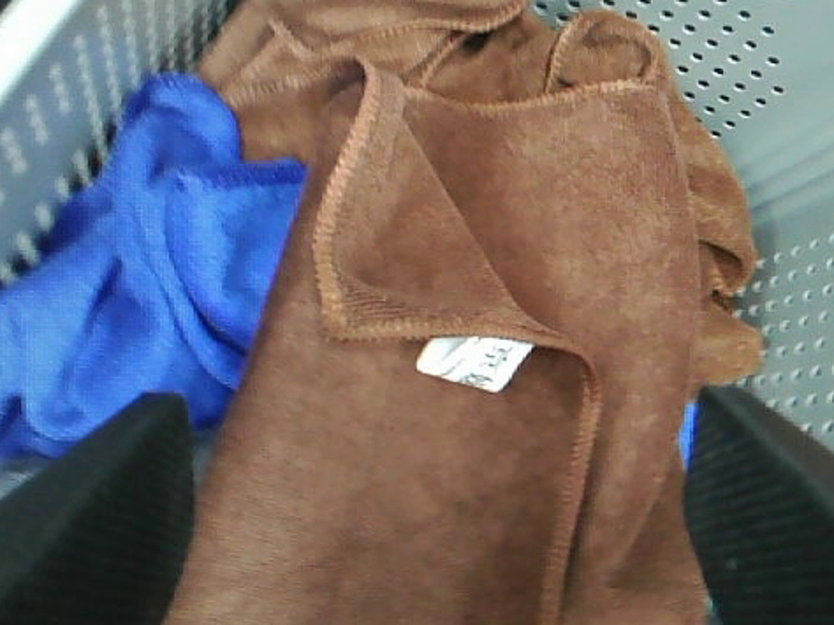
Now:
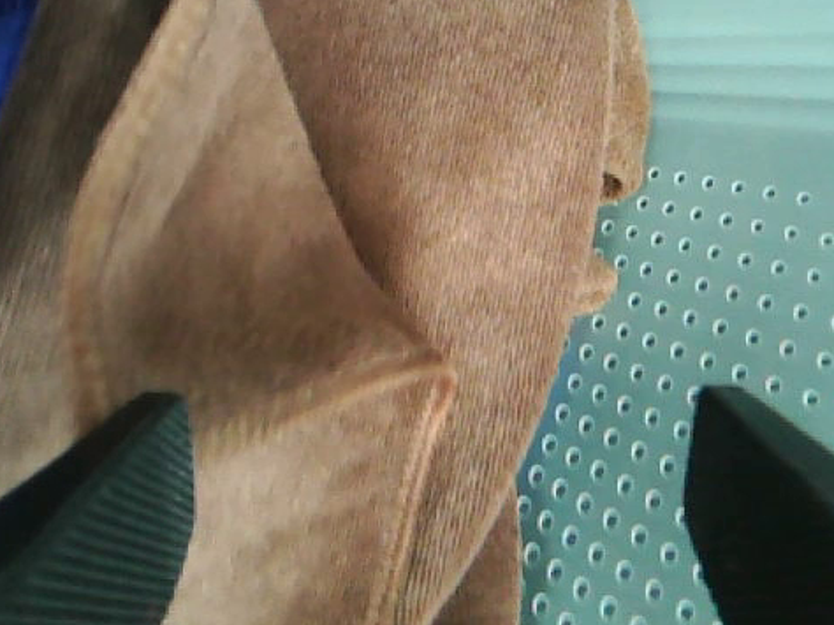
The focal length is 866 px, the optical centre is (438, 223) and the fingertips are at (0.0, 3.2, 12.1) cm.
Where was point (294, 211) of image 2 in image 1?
[458, 256]
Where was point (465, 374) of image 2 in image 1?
[616, 386]
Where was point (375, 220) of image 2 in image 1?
[535, 294]
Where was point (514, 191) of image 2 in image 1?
[629, 255]
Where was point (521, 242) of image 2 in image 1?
[642, 288]
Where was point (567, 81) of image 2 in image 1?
[647, 173]
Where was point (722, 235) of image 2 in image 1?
[831, 275]
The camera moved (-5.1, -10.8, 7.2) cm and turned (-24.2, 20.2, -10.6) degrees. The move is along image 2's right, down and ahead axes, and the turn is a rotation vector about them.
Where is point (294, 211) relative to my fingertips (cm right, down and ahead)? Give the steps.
In image 1: (458, 256)
Lens distortion: small
With the camera's turn undone = (458, 256) rotated by (24.2, -20.2, 10.6) degrees = (158, -167)
Shift in y = -167 - 211 = -378 px
Pixels from centre = -167 - 223 = -390 px
Depth = (focal length * move down - pixels from centre * move ahead) / shift = (866 * (-10.8) - (-390) * 7.2) / (-378) = (-9352.8 - (-2808)) / (-378) = -6544.8 / (-378) = 17.3 cm
Right of the camera = (x - centre x) * depth / focal length = (294 - 438) * 17.3 / 866 = -2.9 cm
Down from the camera = (y - centre y) * depth / focal length = (211 - 223) * 17.3 / 866 = -0.2 cm
From the fingertips = (right, down, depth) - fingertips = (-2.9, -0.2, 17.3) - (0.0, 3.2, 12.1) = (-2.9, -3.4, 5.2) cm
Between the fingers? no
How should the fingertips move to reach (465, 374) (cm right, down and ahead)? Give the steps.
In image 1: (616, 386)
Lens distortion: small
With the camera's turn undone = (616, 386) rotated by (24.2, -20.2, 10.6) degrees = (306, 14)
Shift in y = 14 - 374 = -360 px
Pixels from centre = 14 - 223 = -209 px
Depth = (focal length * move down - pixels from centre * move ahead) / shift = (866 * (-10.8) - (-209) * 7.2) / (-360) = (-9352.8 - (-1504.8)) / (-360) = -7848 / (-360) = 21.8 cm
Right of the camera = (x - centre x) * depth / focal length = (465 - 438) * 21.8 / 866 = 0.7 cm
Down from the camera = (y - centre y) * depth / focal length = (374 - 223) * 21.8 / 866 = 3.8 cm
From the fingertips = (right, down, depth) - fingertips = (0.7, 3.8, 21.8) - (0.0, 3.2, 12.1) = (0.7, 0.6, 9.7) cm
Between the fingers? no
